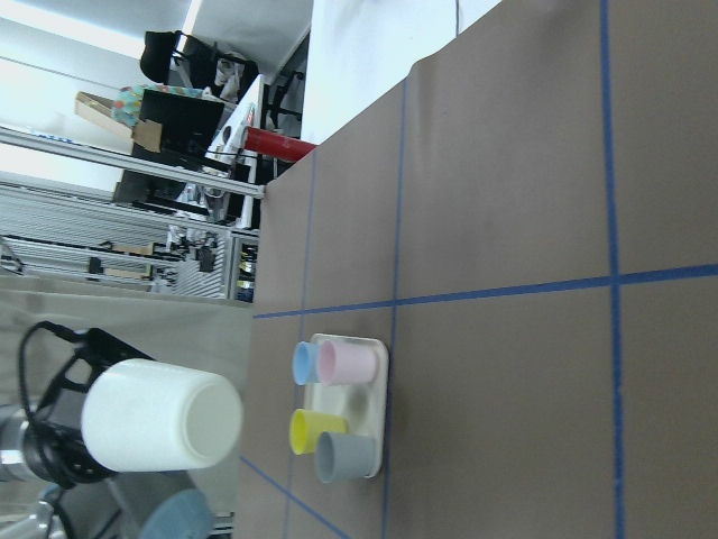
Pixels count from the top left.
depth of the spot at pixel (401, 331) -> About 81.6 centimeters.
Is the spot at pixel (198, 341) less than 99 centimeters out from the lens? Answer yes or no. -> no
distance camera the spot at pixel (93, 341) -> The spot at pixel (93, 341) sits about 52.9 centimeters away.
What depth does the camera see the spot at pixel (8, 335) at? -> Maybe 172.6 centimeters.
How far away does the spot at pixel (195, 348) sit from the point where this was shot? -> 200.3 centimeters.
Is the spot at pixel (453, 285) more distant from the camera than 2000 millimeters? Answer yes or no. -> no
